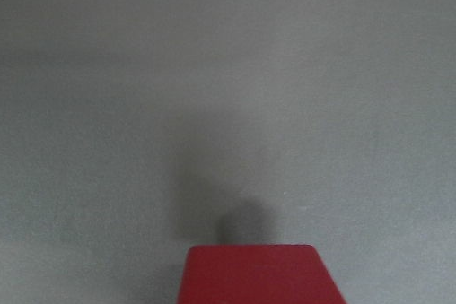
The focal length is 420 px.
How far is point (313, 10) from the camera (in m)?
0.175
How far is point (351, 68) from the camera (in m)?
0.179
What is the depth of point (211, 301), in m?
0.116
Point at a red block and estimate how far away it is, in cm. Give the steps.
Pixel: (231, 282)
Opposite edges: (181, 282), (333, 282)
Span in the image = 333 - 181 = 152 px
Physical span: about 4.6 cm
Depth = focal length * physical span / span in the image = 420 * 4.6 / 152 = 12.7 cm
